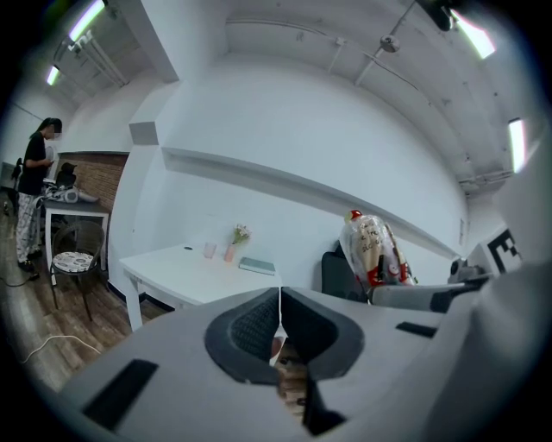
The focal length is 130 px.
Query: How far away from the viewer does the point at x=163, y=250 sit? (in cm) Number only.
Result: 64.9
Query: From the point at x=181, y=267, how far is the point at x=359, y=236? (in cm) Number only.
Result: 75.1
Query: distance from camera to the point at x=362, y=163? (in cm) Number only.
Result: 94.3
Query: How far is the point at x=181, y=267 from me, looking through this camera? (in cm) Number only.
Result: 55.8
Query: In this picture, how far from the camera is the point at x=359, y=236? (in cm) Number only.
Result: 15.0
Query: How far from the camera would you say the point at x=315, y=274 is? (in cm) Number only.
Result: 103.4
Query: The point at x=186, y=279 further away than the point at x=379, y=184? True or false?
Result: False.
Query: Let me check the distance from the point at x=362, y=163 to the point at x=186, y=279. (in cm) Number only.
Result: 143.6
